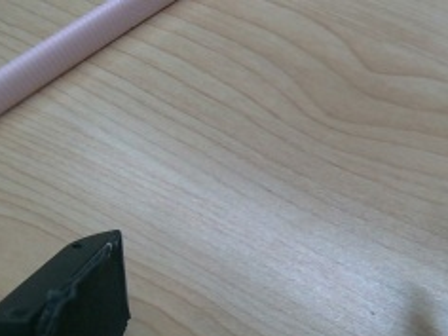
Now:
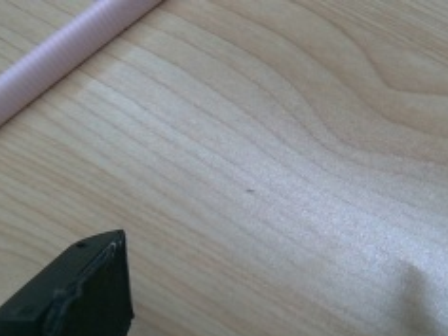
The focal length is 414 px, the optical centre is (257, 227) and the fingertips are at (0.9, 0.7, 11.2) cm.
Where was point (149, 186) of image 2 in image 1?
[149, 157]
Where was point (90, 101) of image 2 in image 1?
[96, 87]
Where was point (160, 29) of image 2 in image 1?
[163, 29]
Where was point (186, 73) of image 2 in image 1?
[186, 62]
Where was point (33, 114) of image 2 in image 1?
[42, 99]
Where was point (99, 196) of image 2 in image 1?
[101, 166]
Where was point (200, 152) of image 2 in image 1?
[197, 126]
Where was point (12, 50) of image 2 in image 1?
[25, 46]
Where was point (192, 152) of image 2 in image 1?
[190, 127]
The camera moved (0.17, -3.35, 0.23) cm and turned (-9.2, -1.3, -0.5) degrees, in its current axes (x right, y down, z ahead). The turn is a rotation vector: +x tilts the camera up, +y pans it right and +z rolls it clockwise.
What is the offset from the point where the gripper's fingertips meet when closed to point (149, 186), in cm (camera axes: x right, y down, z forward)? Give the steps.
In image 1: (149, 157)
Lens distortion: small
Corrected for the turn = (149, 157) rotated by (9.2, 1.3, 0.5) degrees = (156, 86)
Disparity in y = 86 - 186 = -100 px
Pixels from centre = 86 - 227 = -141 px
Depth = (focal length * move down - pixels from centre * move ahead) / disparity = (414 * (-3.35) - (-141) * 0.23) / (-100) = (-1386.9 - (-32.43)) / (-100) = -1354.47 / (-100) = 13.5 cm
Right of the camera = (x - centre x) * depth / focal length = (149 - 257) * 13.5 / 414 = -3.5 cm
Down from the camera = (y - centre y) * depth / focal length = (186 - 227) * 13.5 / 414 = -1.3 cm
From the fingertips = (right, down, depth) - fingertips = (-3.5, -1.3, 13.5) - (0.9, 0.7, 11.2) = (-4.4, -2.0, 2.3) cm
Is that point where the fingertips would close? no
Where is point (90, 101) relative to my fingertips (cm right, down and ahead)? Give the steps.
In image 1: (96, 87)
Lens distortion: small
Corrected for the turn = (96, 87) rotated by (9.2, 1.3, 0.5) degrees = (97, 8)
Disparity in y = 8 - 101 = -93 px
Pixels from centre = 8 - 227 = -219 px
Depth = (focal length * move down - pixels from centre * move ahead) / disparity = (414 * (-3.35) - (-219) * 0.23) / (-93) = (-1386.9 - (-50.37)) / (-93) = -1336.53 / (-93) = 14.4 cm
Right of the camera = (x - centre x) * depth / focal length = (90 - 257) * 14.4 / 414 = -5.8 cm
Down from the camera = (y - centre y) * depth / focal length = (101 - 227) * 14.4 / 414 = -4.4 cm
From the fingertips = (right, down, depth) - fingertips = (-5.8, -4.4, 14.4) - (0.9, 0.7, 11.2) = (-6.7, -5.1, 3.2) cm
Is that point where the fingertips would close? no
